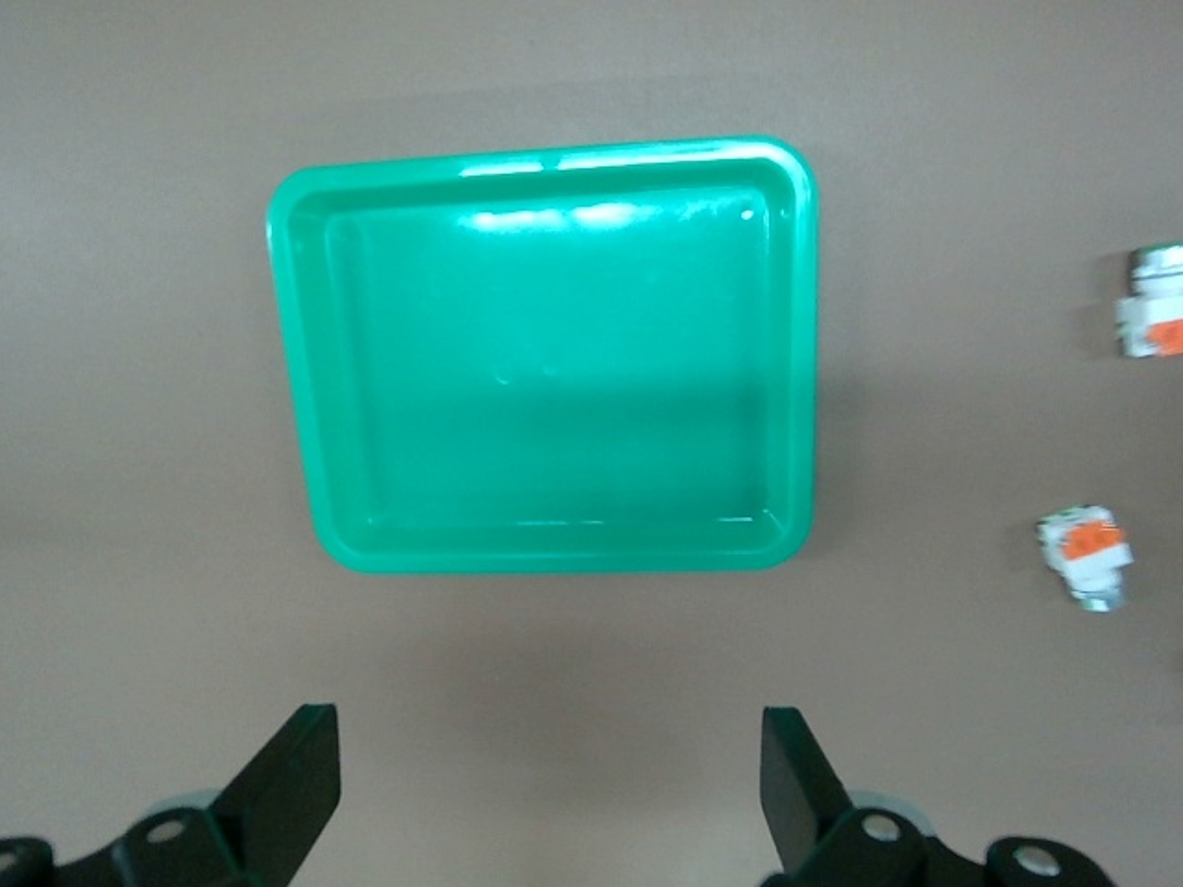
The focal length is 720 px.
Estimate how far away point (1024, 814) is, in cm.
52.3
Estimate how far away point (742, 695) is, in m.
0.521
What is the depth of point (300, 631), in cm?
54.3
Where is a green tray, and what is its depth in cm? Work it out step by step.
Location: (296, 333)
Edges: (288, 365), (815, 352)
Span in pixels = √((815 - 288)² + (365 - 352)²) = 527 px
Real span ≈ 33.0 cm
Depth = focal length × real span / span in pixels = 720 × 33.0 / 527 = 45.1 cm
